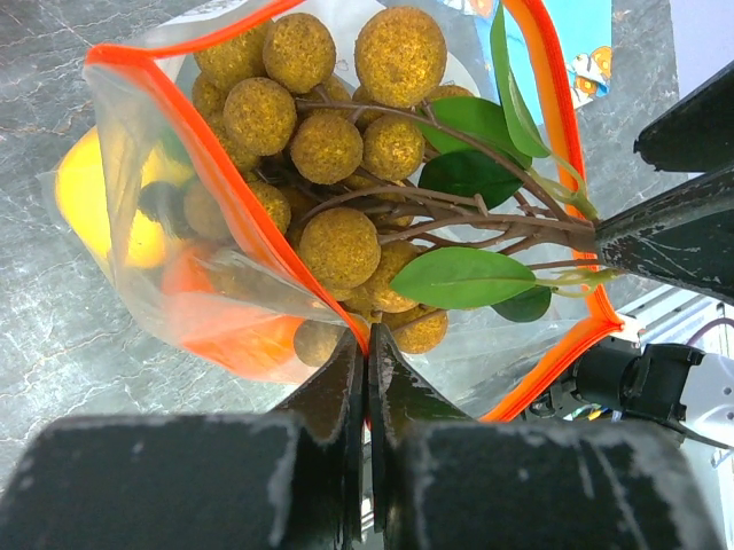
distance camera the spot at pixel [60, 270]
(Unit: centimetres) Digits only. 27.5
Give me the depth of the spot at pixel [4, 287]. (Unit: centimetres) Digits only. 26.3
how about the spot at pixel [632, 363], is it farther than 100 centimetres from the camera No
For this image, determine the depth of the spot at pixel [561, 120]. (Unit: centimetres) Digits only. 14.5
